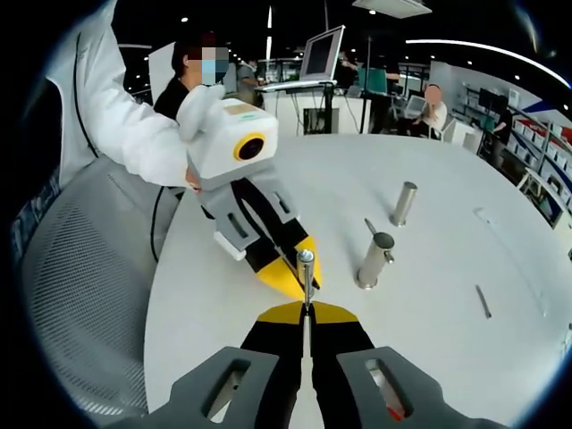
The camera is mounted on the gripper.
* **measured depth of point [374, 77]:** 125.2 cm
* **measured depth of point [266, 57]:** 339.6 cm
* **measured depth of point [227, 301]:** 16.8 cm
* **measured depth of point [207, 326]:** 14.6 cm
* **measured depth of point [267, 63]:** 354.3 cm
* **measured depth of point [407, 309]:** 15.3 cm
